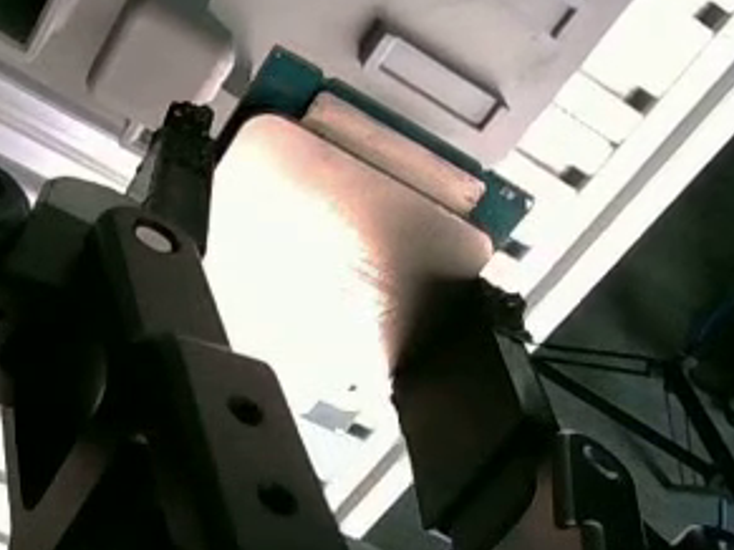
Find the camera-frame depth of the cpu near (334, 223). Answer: about 14.2 centimeters
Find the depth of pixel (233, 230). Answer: about 14.1 centimeters
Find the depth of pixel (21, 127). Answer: about 39.6 centimeters
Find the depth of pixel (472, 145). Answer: about 41.1 centimeters
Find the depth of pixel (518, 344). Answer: about 14.4 centimeters
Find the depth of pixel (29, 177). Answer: about 40.7 centimeters
